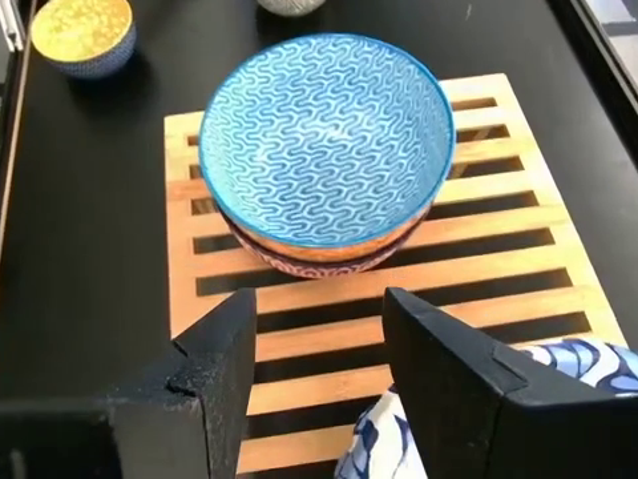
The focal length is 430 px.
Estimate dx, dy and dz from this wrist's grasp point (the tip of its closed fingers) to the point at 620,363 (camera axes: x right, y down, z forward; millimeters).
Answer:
(93, 22, 34)

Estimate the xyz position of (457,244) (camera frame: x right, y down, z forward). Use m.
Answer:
(0.085, 0.003, 0.273)

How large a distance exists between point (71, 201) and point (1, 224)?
75mm

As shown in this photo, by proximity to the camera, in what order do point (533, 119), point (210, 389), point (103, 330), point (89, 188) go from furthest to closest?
1. point (533, 119)
2. point (89, 188)
3. point (103, 330)
4. point (210, 389)

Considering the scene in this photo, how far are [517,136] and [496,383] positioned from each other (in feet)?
0.92

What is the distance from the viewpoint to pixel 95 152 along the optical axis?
0.47 metres

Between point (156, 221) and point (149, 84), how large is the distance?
0.624 ft

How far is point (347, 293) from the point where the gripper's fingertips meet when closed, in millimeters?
145

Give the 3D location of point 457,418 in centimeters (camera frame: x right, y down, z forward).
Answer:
(2.3, 2.9, 7.2)

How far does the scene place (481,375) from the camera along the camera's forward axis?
65mm

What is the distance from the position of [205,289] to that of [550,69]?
517mm

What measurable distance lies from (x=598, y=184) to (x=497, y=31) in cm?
23.6

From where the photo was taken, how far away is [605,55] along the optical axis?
547mm

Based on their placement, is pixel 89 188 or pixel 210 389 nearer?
pixel 210 389

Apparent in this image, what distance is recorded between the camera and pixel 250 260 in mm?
259

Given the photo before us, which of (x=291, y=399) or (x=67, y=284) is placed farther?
(x=67, y=284)

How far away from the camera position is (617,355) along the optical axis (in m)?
0.14

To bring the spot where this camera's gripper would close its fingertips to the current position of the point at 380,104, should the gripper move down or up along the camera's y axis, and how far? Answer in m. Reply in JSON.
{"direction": "up", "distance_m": 0.087}

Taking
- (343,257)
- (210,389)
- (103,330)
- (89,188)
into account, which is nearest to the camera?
(210,389)

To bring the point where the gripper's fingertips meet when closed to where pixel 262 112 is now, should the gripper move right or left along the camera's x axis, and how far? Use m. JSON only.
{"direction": "left", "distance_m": 0.032}

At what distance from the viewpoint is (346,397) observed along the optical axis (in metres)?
0.23

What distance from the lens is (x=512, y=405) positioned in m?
0.06

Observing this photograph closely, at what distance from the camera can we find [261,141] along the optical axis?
21.8 cm

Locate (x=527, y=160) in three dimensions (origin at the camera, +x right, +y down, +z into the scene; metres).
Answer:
(0.138, -0.053, 0.296)

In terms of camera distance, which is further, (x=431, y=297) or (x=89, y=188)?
(x=89, y=188)

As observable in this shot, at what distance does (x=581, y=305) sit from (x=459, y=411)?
22.6 centimetres

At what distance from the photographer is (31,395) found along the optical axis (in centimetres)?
37.1
